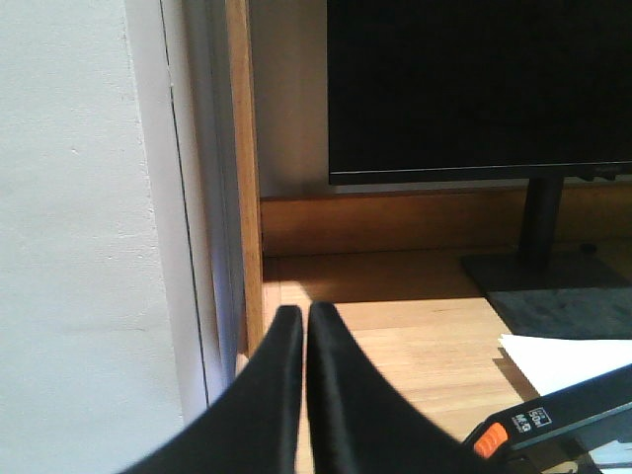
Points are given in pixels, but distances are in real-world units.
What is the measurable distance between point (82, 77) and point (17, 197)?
107mm

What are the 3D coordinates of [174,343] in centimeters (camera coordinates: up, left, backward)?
(-11.5, 11.7, -45.2)

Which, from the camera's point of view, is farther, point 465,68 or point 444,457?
point 465,68

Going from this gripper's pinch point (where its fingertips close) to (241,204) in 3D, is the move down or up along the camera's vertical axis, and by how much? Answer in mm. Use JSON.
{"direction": "up", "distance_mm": 41}

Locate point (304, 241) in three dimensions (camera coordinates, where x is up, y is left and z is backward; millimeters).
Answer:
(-32, -4, -665)

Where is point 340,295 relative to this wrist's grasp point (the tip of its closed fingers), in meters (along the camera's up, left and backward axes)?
(-0.061, -0.046, -0.456)

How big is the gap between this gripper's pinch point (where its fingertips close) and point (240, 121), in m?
0.28

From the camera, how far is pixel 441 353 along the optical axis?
46.8 centimetres

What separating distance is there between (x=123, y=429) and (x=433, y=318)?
0.33m

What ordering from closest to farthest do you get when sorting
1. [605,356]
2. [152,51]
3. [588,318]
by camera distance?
[152,51], [605,356], [588,318]

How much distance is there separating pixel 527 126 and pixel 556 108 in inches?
1.15

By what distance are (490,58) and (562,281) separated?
11.41 inches

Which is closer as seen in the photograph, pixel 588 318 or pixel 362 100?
pixel 362 100

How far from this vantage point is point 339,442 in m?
0.07

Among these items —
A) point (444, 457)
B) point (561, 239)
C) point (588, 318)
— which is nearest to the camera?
point (444, 457)

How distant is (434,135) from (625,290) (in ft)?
0.98

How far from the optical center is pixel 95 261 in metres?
0.40

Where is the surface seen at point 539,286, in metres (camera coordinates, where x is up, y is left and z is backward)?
(-0.078, -0.273, -0.562)

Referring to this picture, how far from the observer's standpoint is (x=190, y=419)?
0.50m

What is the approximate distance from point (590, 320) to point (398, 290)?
0.643 feet

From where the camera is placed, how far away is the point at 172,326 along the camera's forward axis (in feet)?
1.46

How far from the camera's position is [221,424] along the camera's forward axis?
70 mm

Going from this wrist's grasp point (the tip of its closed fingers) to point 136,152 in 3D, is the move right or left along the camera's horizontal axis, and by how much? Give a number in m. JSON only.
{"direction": "left", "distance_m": 0.126}

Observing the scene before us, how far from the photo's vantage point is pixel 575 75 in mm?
438

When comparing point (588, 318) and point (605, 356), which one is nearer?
point (605, 356)

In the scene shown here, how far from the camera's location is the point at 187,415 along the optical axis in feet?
1.61

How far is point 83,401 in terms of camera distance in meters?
0.46
